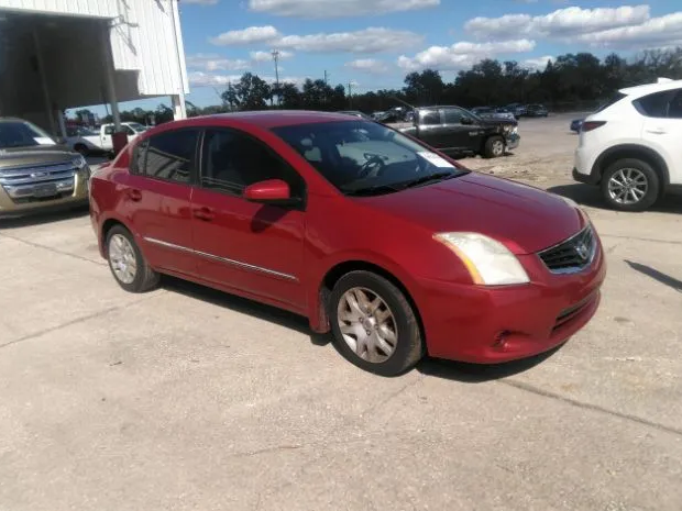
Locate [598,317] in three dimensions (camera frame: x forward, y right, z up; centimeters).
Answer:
(438, 193, -46)

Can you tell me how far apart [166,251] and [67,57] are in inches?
965

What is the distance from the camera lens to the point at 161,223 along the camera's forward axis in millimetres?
4884

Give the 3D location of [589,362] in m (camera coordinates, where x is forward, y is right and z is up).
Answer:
(3.67, 1.55, -0.67)

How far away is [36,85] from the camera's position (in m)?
30.1

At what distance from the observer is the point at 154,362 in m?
4.07

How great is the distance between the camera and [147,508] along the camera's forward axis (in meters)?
2.58

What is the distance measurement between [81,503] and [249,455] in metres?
0.77

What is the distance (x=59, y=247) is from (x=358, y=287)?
19.0 feet

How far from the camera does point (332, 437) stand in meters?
3.03

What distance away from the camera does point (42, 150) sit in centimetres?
983

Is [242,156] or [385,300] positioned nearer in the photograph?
[385,300]

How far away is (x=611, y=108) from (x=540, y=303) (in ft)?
19.4

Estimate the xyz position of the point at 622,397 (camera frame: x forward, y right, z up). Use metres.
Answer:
(3.25, 1.56, -0.79)

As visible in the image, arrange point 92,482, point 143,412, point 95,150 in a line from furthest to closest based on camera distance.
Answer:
point 95,150 → point 143,412 → point 92,482

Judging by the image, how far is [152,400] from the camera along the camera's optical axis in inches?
139

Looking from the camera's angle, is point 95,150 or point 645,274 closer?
point 645,274

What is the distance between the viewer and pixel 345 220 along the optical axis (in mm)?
3568

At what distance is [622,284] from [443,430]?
2.89 meters

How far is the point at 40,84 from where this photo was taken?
29414 mm

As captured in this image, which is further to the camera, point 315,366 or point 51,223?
point 51,223

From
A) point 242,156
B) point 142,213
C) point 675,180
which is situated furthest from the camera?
point 675,180

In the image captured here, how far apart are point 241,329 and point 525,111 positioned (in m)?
66.0
